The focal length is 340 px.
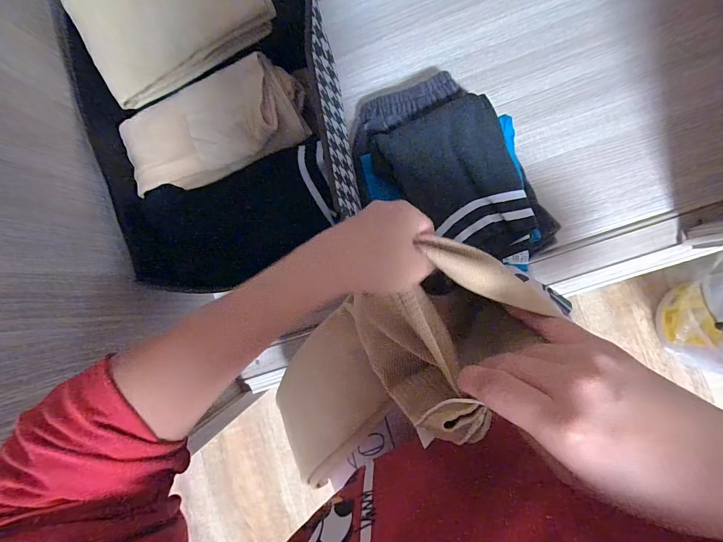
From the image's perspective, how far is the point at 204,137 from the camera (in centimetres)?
44.8

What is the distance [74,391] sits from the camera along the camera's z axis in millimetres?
181

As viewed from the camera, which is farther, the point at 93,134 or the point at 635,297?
the point at 635,297

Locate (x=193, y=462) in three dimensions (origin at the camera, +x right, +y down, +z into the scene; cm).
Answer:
(-34.5, 39.3, 69.2)

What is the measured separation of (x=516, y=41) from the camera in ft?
1.801

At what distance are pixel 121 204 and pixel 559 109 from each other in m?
0.653

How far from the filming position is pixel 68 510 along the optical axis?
162 mm

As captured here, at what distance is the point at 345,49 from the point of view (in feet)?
1.903

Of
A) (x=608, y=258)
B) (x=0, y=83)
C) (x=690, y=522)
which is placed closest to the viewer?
(x=690, y=522)

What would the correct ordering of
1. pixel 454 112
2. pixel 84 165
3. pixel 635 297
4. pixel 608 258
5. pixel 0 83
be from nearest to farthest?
pixel 0 83 → pixel 84 165 → pixel 454 112 → pixel 608 258 → pixel 635 297

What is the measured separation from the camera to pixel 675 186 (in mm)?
649

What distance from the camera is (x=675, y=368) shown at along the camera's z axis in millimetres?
631

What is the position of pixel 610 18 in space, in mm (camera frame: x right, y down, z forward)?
(393, -399, 531)

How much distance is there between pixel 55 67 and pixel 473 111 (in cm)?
52.9

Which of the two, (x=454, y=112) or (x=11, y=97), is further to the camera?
(x=454, y=112)

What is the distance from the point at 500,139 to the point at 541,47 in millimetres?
222

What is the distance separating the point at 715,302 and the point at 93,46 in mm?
964

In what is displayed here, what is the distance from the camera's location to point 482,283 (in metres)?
0.223

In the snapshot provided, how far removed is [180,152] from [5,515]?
41.1 cm

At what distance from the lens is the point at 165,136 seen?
1.481 feet

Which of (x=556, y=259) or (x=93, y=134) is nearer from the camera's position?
(x=93, y=134)

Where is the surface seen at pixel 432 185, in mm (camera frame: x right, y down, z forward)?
(101, -121, 478)

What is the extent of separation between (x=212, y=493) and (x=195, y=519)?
0.208 feet
